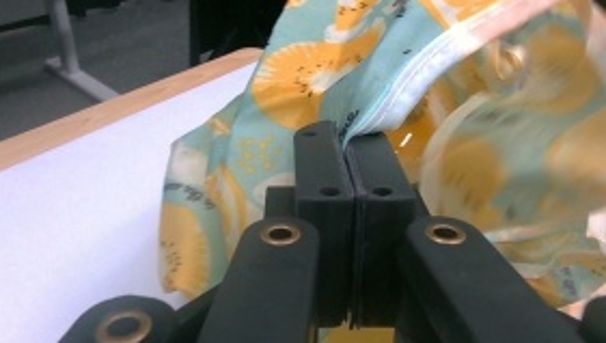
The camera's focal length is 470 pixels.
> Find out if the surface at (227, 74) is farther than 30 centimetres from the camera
Yes
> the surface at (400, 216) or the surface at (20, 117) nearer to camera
The surface at (400, 216)
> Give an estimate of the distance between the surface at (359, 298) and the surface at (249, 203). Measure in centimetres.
~5.7 centimetres
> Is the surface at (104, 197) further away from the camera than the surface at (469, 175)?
Yes
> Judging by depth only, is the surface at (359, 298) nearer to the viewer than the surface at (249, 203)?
Yes
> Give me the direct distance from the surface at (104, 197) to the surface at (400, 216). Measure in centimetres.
~30.9 centimetres
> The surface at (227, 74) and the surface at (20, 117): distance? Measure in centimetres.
~134.7 centimetres
